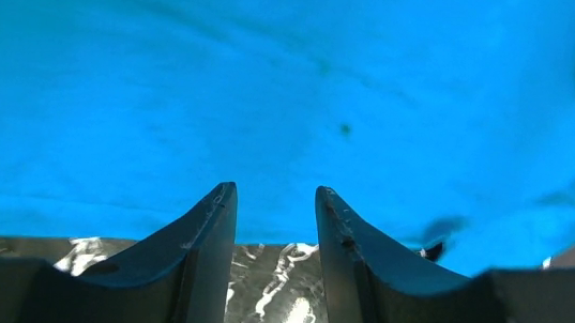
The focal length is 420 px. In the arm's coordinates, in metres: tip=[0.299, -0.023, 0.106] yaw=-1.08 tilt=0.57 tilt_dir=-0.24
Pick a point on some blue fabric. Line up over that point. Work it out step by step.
Blue fabric: pixel (399, 45)
Where the gripper would land: (209, 106)
Offset right in the picture ≈ 0.121 m
Offset up in the picture ≈ 0.024 m
Picture right, in the arm's axes = (cos(yaw), sin(yaw)) = (cos(-1.08), sin(-1.08)) = (0.471, -0.882)
Picture up, in the arm's axes = (-sin(yaw), cos(yaw)) = (0.882, 0.471)
Move = offset right × picture right + offset up × picture up = 0.121 × (0.471, -0.882) + 0.024 × (0.882, 0.471) = (0.078, -0.095) m
Target = tip + move = (0.299, -0.023) + (0.078, -0.095) = (0.377, -0.118) m
Distance to move = √(0.078² + (-0.095)²) = 0.123 m
Lined up before the move (within 0.02 m)? 0.123 ≥ 0.02, so no
